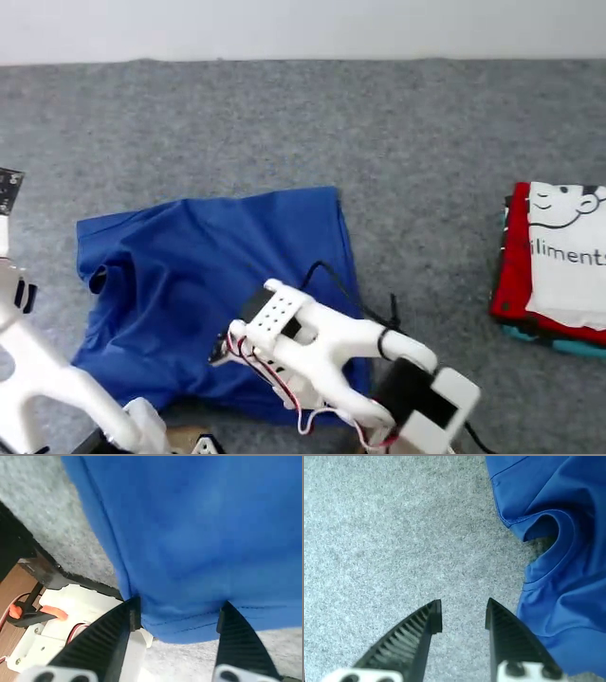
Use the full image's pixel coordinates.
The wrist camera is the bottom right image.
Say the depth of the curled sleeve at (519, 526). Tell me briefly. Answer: 8.1 inches.
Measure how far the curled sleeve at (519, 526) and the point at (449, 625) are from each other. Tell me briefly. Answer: That's roughly 5.6 inches.
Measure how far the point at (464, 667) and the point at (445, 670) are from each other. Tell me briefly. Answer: Around 1.1 inches.
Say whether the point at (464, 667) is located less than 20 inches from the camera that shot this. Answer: Yes.
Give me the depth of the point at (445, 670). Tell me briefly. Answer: About 10.7 inches.
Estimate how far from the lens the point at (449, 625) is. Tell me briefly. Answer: The camera is 10.4 inches from the point at (449, 625).
